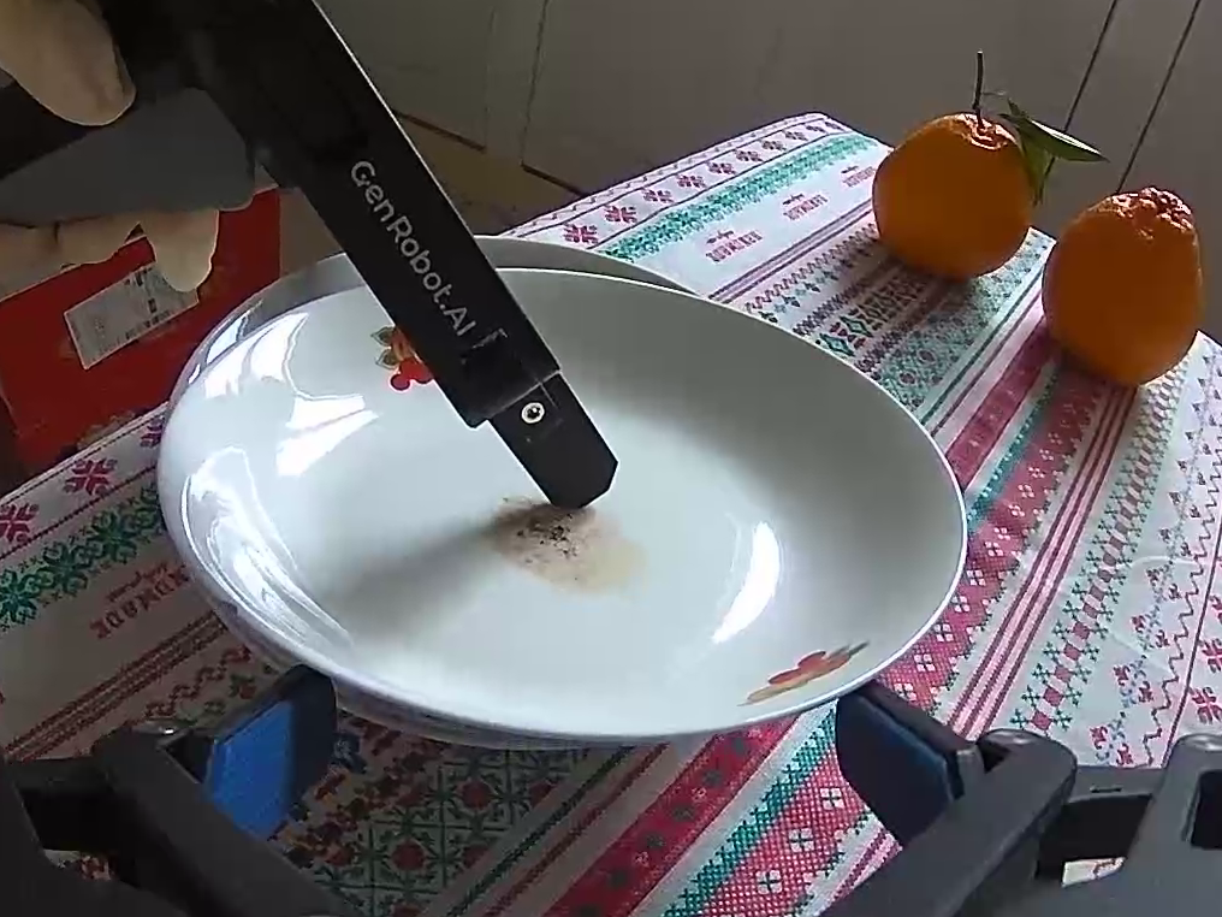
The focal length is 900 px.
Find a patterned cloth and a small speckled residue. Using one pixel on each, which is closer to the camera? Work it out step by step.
Patterned cloth: at (1182, 557), depth: about 29.9 cm
Small speckled residue: at (581, 551), depth: about 17.8 cm
Comparison: 17.8 < 29.9
Closer to the camera: small speckled residue
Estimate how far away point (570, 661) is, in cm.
15.8
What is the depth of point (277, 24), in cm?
13.1
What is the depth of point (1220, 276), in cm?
83.9
